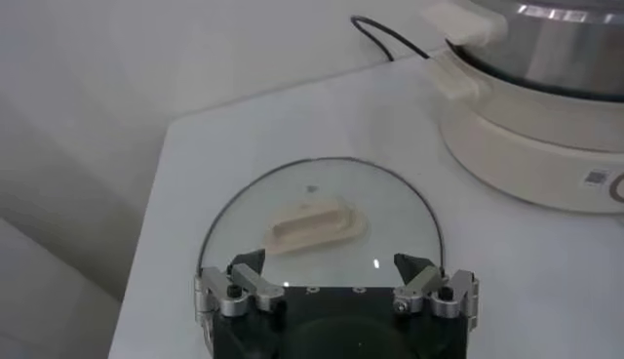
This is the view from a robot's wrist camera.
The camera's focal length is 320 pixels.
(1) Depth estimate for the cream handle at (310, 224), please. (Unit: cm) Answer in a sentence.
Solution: The distance between the lens and the cream handle at (310, 224) is 34.3 cm.
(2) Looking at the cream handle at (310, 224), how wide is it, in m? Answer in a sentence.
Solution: The real-world width of the cream handle at (310, 224) is close to 0.045 m.
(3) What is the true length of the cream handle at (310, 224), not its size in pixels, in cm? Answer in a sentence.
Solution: The object referred to as the cream handle at (310, 224) is roughly 10.8 cm long.
